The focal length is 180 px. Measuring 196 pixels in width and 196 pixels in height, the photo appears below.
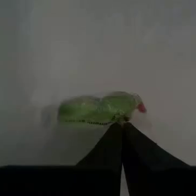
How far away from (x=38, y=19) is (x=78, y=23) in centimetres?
2.7

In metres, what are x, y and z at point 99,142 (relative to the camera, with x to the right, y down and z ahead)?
(0.001, 0.019, 0.076)

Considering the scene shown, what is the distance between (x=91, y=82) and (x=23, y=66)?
0.047m

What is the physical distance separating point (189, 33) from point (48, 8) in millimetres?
112

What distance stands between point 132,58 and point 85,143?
2.73 inches

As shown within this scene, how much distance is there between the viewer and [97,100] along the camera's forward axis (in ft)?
0.394

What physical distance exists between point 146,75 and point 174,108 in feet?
0.106

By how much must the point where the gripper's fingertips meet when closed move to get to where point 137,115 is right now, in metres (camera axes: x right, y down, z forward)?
(0.014, -0.007, 0.017)

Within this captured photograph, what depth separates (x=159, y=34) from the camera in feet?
0.448

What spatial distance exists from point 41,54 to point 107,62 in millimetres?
46

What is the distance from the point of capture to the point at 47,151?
0.114m

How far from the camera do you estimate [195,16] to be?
14.3 cm

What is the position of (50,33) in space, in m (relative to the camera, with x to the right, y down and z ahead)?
(-0.033, -0.045, 0.125)

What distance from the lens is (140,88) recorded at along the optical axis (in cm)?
12.8

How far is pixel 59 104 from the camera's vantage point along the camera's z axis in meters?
0.119

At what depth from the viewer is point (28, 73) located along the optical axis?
11.9 centimetres

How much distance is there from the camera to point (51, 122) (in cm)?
11.7

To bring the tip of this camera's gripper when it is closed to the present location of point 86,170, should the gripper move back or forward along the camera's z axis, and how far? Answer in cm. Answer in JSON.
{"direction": "back", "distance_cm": 7.4}

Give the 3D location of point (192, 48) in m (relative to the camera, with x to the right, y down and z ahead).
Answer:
(0.077, -0.040, 0.139)

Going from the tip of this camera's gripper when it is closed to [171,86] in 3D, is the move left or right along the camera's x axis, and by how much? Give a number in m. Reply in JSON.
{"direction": "right", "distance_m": 0.041}

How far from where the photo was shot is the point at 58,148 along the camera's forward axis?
116 mm

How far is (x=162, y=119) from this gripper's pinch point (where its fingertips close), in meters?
0.037
